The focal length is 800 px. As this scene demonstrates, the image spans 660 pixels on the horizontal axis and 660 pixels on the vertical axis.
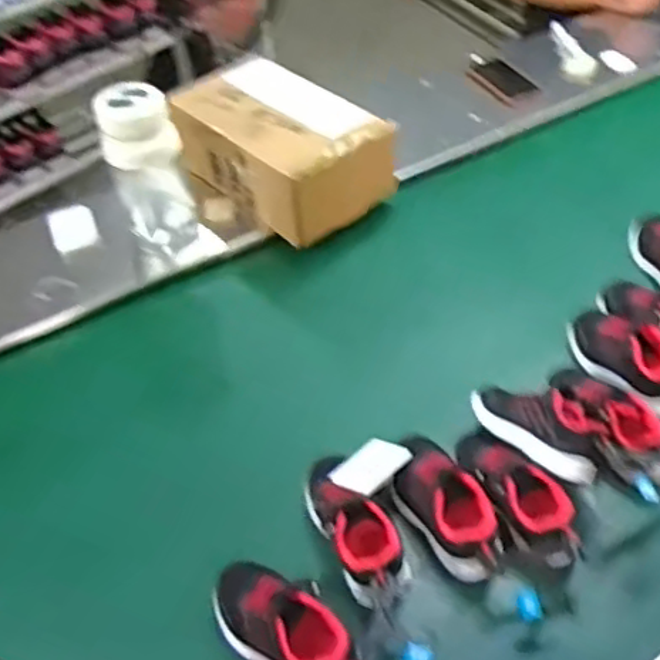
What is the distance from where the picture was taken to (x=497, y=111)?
1.36m

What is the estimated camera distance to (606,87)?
1373mm

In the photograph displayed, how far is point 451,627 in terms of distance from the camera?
770 millimetres

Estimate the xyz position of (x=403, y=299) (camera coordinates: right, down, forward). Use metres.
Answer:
(0.109, -0.045, 1.167)

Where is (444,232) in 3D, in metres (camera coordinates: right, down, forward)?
(0.193, -0.163, 1.324)

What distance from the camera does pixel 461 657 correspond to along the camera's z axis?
753 millimetres

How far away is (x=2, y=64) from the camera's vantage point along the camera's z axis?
2.08m

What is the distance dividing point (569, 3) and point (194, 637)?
51.67 inches

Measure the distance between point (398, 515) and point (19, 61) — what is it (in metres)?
1.75

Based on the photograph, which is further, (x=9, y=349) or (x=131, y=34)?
(x=131, y=34)

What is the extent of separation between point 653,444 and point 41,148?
1.81 metres

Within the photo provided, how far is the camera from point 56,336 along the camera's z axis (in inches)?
42.75

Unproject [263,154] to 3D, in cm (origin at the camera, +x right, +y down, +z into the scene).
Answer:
(-8.8, -24.1, 111.4)

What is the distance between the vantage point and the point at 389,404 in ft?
3.51

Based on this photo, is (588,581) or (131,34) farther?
(131,34)

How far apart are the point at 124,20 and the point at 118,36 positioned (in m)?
0.05

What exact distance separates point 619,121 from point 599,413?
2.588 feet

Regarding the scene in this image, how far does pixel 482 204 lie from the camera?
1.36 m

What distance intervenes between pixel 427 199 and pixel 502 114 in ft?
0.75

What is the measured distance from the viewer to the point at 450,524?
0.79 m

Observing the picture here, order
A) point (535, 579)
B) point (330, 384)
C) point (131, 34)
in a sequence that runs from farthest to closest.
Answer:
point (131, 34) > point (330, 384) > point (535, 579)

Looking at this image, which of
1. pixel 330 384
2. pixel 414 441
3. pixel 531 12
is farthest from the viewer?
pixel 531 12

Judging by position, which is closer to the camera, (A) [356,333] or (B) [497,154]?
(A) [356,333]
